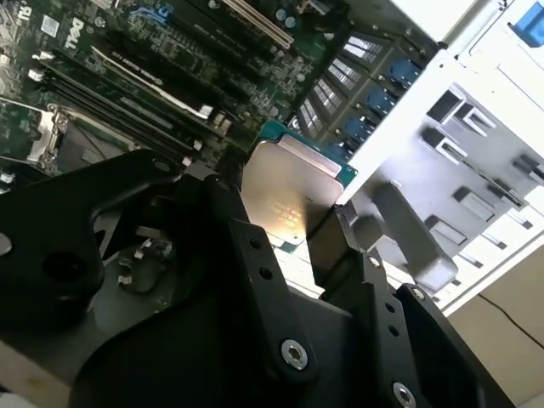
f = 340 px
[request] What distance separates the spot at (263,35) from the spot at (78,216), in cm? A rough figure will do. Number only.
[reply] 26
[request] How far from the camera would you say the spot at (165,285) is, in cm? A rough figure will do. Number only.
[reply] 39
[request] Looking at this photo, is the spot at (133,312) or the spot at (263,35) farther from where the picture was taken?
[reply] spot at (133,312)
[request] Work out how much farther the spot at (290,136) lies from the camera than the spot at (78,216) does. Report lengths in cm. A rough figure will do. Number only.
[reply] 6
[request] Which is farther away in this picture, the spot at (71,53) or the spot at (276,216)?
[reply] spot at (71,53)
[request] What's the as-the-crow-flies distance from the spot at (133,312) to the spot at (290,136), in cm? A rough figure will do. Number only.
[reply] 30
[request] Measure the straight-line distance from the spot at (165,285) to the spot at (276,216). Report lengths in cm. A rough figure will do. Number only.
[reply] 29
